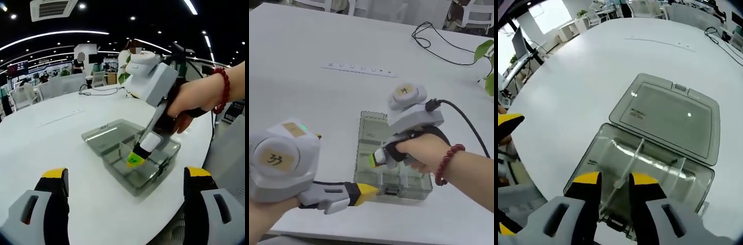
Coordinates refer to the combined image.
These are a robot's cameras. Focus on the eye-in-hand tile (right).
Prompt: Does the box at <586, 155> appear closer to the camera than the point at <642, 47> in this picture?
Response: yes

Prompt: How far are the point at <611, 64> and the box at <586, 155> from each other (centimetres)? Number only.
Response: 24.6

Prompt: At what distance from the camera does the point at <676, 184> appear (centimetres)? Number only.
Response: 12.3

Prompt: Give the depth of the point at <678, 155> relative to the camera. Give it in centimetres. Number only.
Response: 11.0

